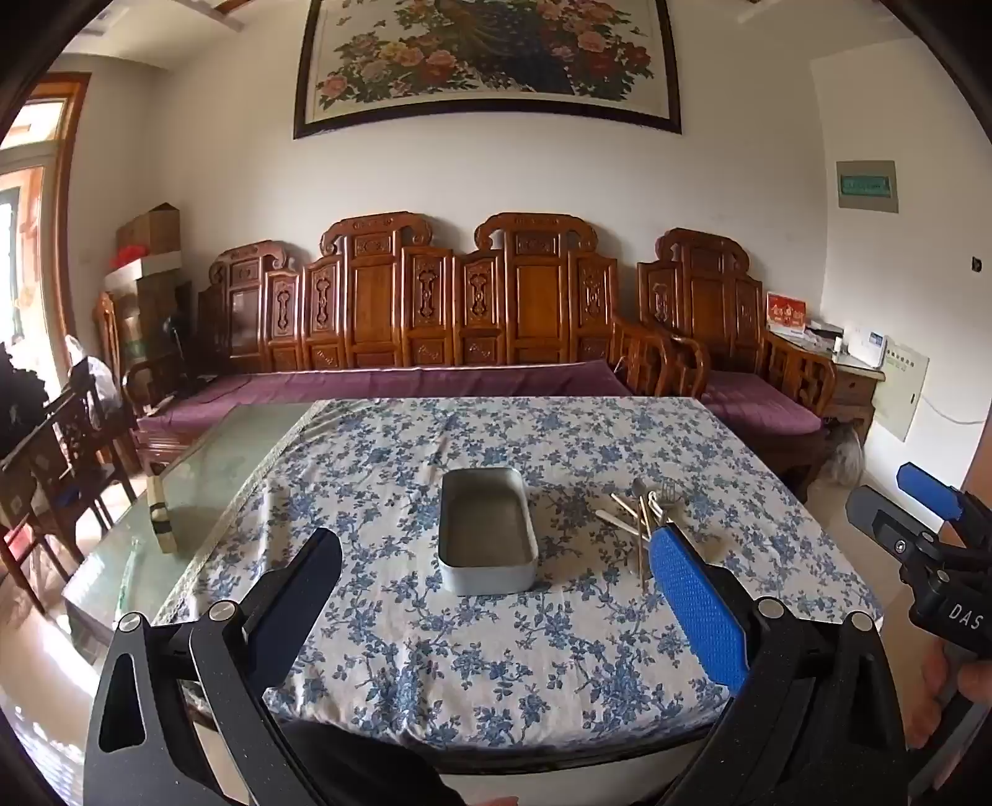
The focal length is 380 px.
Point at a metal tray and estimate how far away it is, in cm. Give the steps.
Pixel: (487, 547)
Edges: (439, 532), (532, 529)
Span in pixels = √((532 − 439)² + (532 − 529)²) = 93 px
Real span ≈ 13.7 cm
Depth = focal length × real span ÷ span in pixels = 380 × 13.7 ÷ 93 = 56.0 cm
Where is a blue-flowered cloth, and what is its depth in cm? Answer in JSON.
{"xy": [580, 659], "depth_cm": 34.9}
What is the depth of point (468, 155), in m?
1.347
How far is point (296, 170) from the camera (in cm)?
132.8
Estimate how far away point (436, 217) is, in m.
1.465
